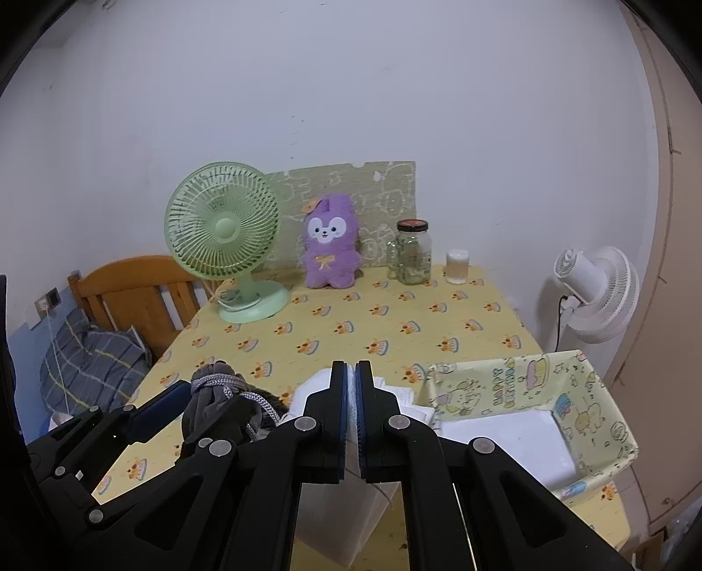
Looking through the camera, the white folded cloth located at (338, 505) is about 9 cm away.
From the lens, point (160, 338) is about 86 cm away.
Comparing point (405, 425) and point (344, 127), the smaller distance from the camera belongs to point (405, 425).
